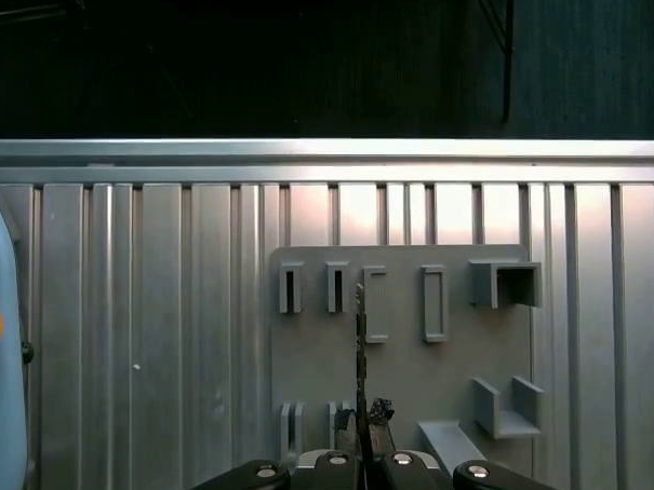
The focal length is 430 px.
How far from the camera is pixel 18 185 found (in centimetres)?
34.3

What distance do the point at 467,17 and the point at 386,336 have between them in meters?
1.21

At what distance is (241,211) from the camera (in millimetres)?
348

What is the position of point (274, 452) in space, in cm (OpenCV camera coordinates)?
(-4.2, 16.7, 34.0)

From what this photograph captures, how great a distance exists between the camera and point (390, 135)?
1.20m

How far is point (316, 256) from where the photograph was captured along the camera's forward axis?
34.1cm

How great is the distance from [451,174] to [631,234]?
0.535 ft

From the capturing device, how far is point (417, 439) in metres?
0.34

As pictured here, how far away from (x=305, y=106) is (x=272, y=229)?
92.7 centimetres

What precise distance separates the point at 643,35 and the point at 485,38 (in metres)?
0.49

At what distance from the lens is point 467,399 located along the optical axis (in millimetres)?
339

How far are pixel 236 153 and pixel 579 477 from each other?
0.39 meters

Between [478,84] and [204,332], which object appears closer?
[204,332]

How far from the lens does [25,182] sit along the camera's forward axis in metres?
0.34

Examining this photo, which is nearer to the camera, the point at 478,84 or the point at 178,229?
the point at 178,229

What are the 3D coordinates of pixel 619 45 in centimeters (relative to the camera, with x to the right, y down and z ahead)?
(87.3, -59.5, 125.7)

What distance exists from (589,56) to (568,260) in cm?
120.8

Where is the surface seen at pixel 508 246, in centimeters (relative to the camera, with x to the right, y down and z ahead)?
(14.8, 0.1, 34.7)

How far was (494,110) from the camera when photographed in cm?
122.0

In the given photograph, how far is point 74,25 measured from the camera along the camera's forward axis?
45.93 inches

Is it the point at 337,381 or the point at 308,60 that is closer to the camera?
the point at 337,381
